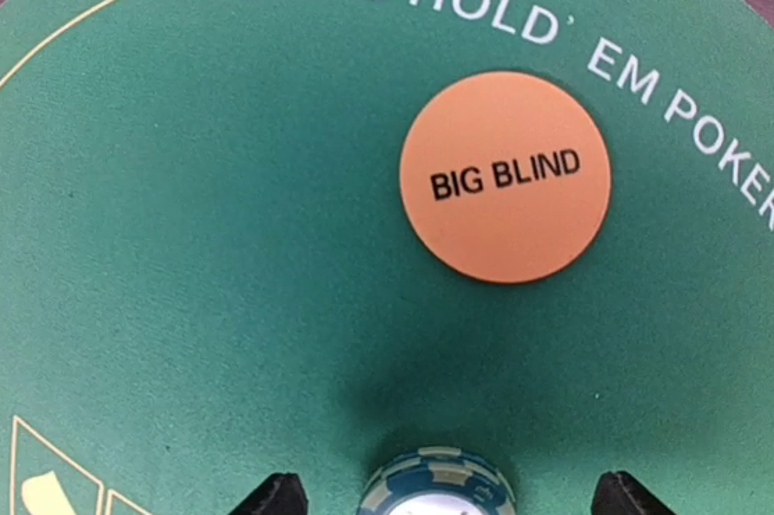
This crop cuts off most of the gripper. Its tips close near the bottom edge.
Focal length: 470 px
> Is the orange disc marked BIG BLIND at pixel (505, 158) located on the left relative to the gripper in this image? Write 1 for yes and 0 for no.
0
> From the wrist camera's point of view, how high or low is the orange disc marked BIG BLIND at pixel (505, 158) relative to the gripper's aim? Roughly is fine. Write numbers in words.
Up: six centimetres
> From the fingertips, how far forward (along the gripper axis) is the orange disc marked BIG BLIND at pixel (505, 158)? Roughly is fine. Write numbers in words.
Four centimetres
